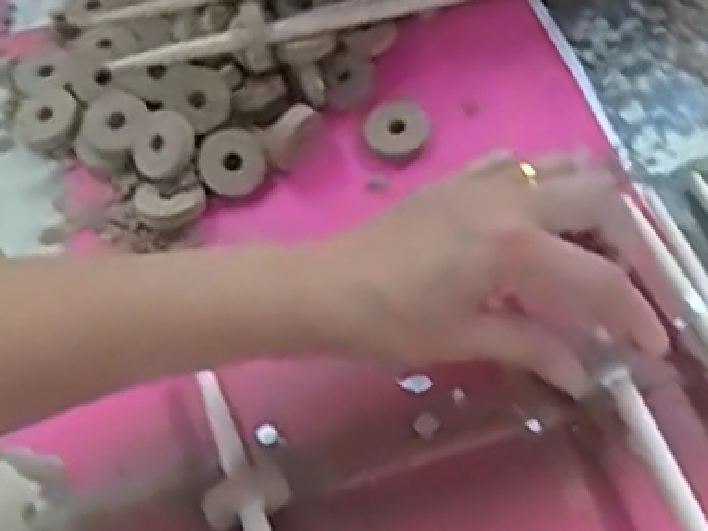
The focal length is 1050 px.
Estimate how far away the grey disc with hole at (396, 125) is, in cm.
56.4
